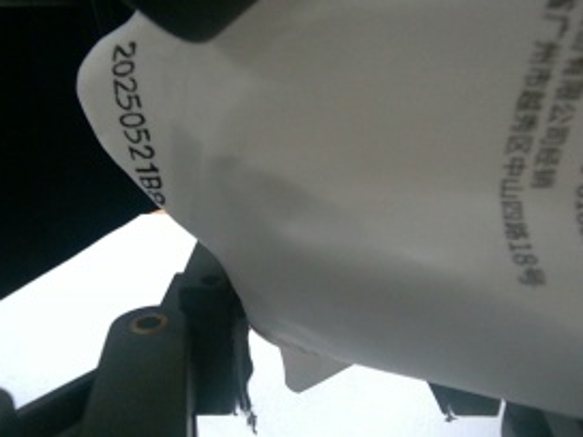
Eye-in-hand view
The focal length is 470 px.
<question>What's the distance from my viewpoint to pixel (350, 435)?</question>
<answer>222 mm</answer>
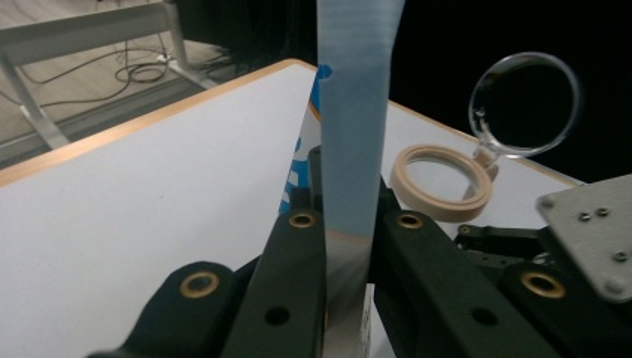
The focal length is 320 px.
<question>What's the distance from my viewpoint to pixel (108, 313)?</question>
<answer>255 mm</answer>
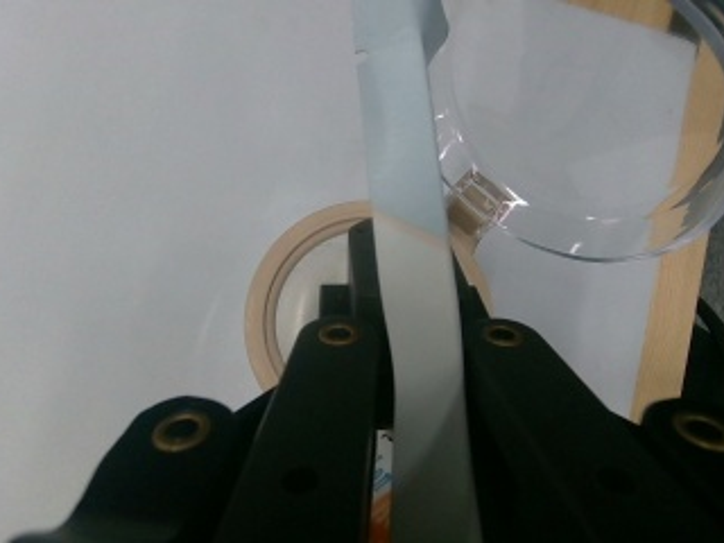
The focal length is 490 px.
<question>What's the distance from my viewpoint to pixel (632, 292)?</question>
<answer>264 mm</answer>
